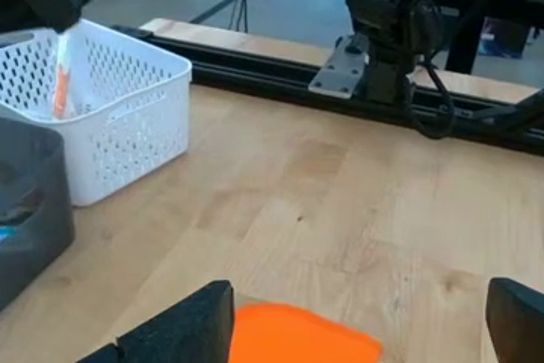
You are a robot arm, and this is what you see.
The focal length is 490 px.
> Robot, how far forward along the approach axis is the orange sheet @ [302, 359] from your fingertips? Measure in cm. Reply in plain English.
Counting only the direction the gripper points, the orange sheet @ [302, 359] is ahead of the jaw tips by 15.7 centimeters.
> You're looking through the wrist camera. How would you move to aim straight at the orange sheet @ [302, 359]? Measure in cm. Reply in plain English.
Lining the jaws up with the orange sheet @ [302, 359] requires a translation of 1.6 centimeters left and 13.4 centimeters down.
